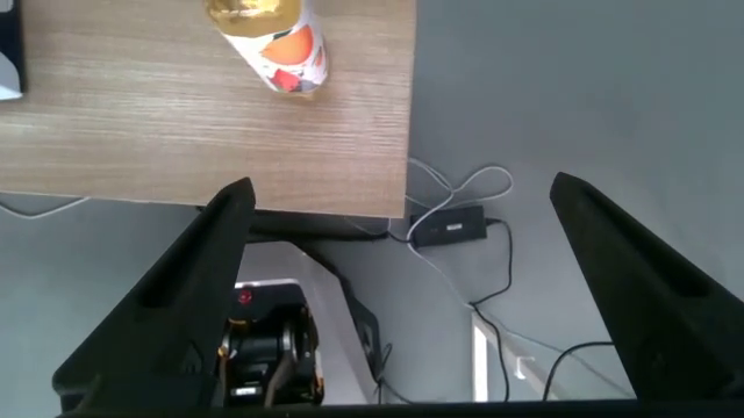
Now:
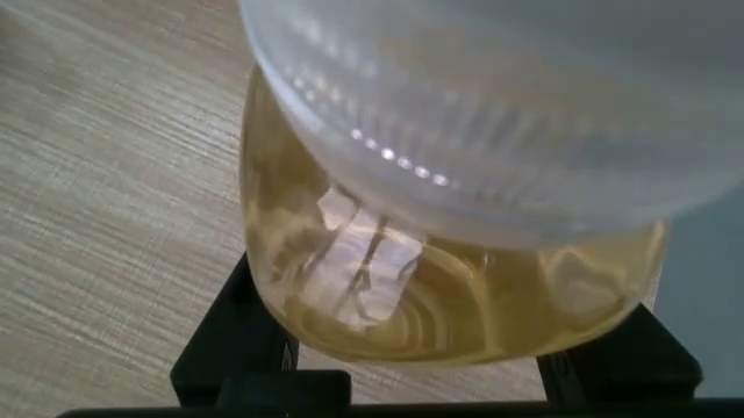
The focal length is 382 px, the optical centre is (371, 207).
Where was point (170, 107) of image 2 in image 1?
[141, 19]
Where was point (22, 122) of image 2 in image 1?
[74, 52]
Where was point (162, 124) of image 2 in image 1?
[142, 29]
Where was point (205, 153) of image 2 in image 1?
[169, 36]
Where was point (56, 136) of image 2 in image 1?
[93, 53]
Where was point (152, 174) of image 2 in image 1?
[149, 55]
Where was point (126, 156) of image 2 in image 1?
[132, 51]
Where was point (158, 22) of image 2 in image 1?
out of view
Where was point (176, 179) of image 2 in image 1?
[161, 53]
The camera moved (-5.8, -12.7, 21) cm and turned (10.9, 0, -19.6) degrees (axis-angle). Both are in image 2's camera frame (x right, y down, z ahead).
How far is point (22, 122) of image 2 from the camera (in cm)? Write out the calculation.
In image 1: (74, 52)
Lens distortion: small
With the camera's turn undone = (74, 52) rotated by (-10.9, 0, 19.6) degrees = (149, 49)
Shift in x = 149 - 22 = 127 px
Pixels from centre = 149 - 371 = -222 px
Depth = (focal length * move right - pixels from centre * move ahead) / shift = (382 * (-5.8) - (-222) * 21) / 127 = (-2215.6 - (-4662)) / 127 = 2446.4 / 127 = 19.3 cm
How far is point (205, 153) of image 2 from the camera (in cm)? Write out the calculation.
In image 1: (169, 36)
Lens distortion: small
With the camera's turn undone = (169, 36) rotated by (-10.9, 0, 19.6) degrees = (236, 64)
Shift in y = 64 - 153 = -89 px
Pixels from centre = 64 - 207 = -143 px
Depth = (focal length * move down - pixels from centre * move ahead) / shift = (382 * (-12.7) - (-143) * 21) / (-89) = (-4851.4 - (-3003)) / (-89) = -1848.4 / (-89) = 20.8 cm
